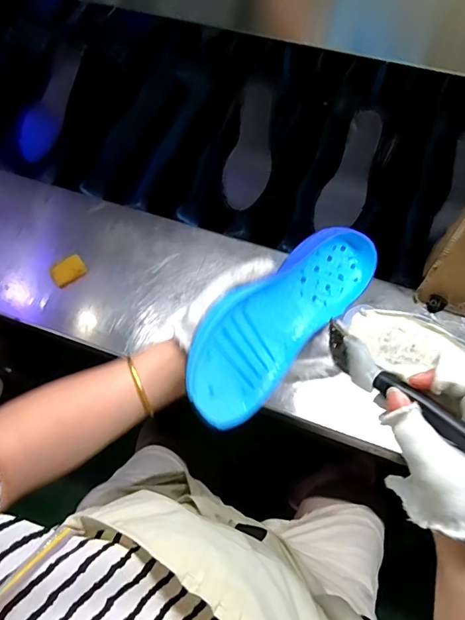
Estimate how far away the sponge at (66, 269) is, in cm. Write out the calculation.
Edges: (52, 280), (83, 261)
Real span: about 5.6 cm
Span in the image = sqrt((83 - 52)^2 + (280 - 261)^2) = 36 px
Focal length: about 430 px
Distance from the camera = focal length * real span / span in the image = 430 * 5.6 / 36 = 66.9 cm
